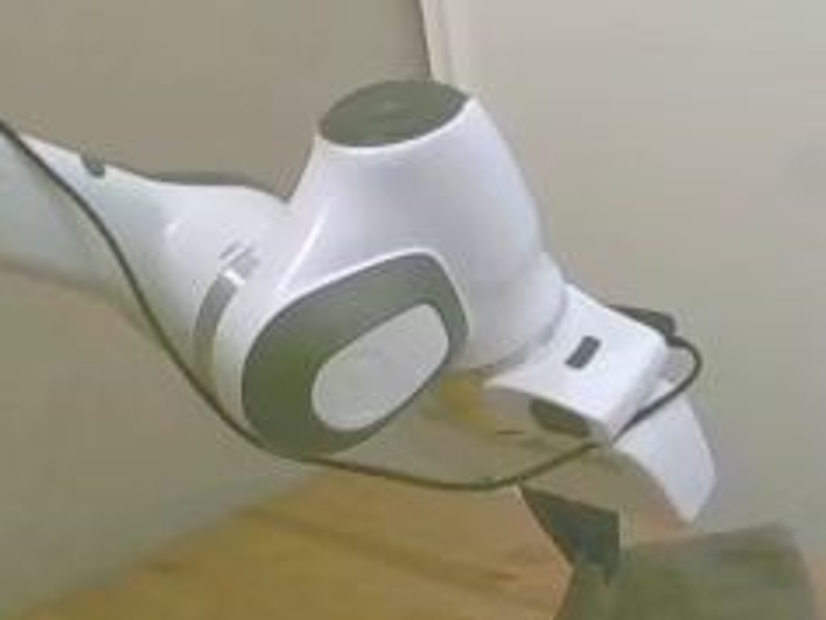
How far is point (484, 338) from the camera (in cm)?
66.3
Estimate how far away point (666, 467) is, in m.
0.69
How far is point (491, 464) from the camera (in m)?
0.78
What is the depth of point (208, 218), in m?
0.66
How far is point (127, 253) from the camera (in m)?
0.66
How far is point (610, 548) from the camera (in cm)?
81.8
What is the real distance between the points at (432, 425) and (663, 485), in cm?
16.0
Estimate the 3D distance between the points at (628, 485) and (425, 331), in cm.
15.9
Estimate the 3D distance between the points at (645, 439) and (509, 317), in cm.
9.1
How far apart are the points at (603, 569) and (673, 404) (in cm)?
16.6
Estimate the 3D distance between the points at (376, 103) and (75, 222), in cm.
14.8
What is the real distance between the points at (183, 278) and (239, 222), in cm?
3.7
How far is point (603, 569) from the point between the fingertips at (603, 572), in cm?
2.2
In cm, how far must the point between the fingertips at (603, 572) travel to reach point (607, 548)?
3.2
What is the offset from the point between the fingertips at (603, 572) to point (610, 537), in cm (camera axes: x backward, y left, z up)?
2.6, -0.3, 2.6
